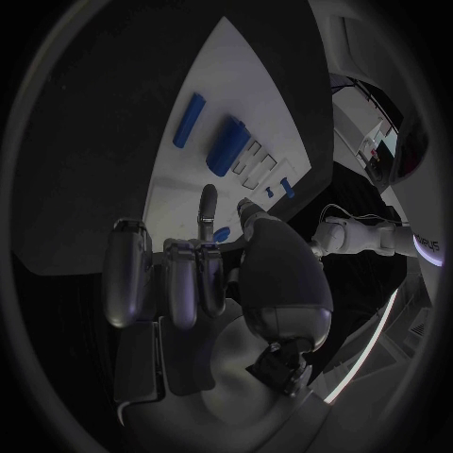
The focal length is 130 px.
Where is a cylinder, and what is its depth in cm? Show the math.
Pixel: (229, 143)
Opposite edges: (210, 170), (242, 123)
Size in the image = √((242 - 210)² + (170 - 123)²) = 57 px
True size ≈ 6.0 cm
Distance from the camera = focal length · true size / size in the image = 130 · 6.0 / 57 = 13.7 cm
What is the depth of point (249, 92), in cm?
11.7
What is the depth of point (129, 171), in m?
0.131
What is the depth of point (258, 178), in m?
0.228
